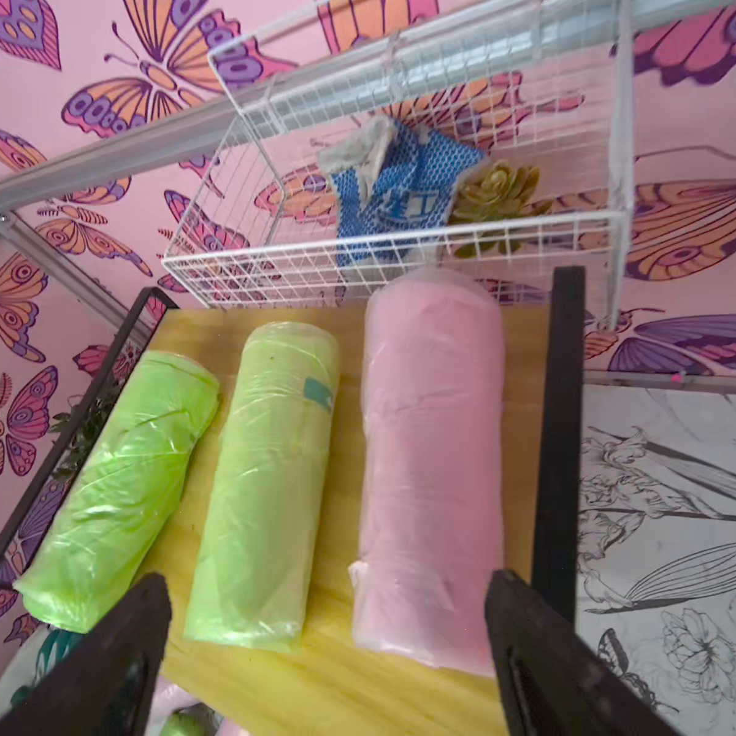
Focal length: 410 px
Input: From where this photo was taken, how far away is the succulent located at (497,195), in inches? Format: JSON
Output: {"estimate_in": 9.6}
Input: What distance along the pointing axis separates the jaws from the pink roll located at (432,389), in inches? Format: JSON
Output: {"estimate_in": 2.8}
Input: Is the succulent located at (497,195) leftward or rightward of the gripper? Format: JSON
Output: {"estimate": "right"}
Input: how far to strafe and how far to raise or lower to aim at the pink roll located at (432,389)
(in inches) Format: JSON Positive means right and up.
Output: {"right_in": 1.5, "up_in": 0.4}
Input: what's the side-to-side gap from the fingers to the green roll located at (252,576)
(in inches) Format: JSON Count right as positive.
Output: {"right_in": -1.1}
Input: how far ahead of the gripper tips is the green roll located at (252,576) along its axis
(in inches) Format: JSON
Output: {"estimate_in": 1.4}
Input: in my own camera frame should I move up or down so I'm pointing straight at the succulent located at (497,195)
Format: JSON
Output: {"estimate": "up"}
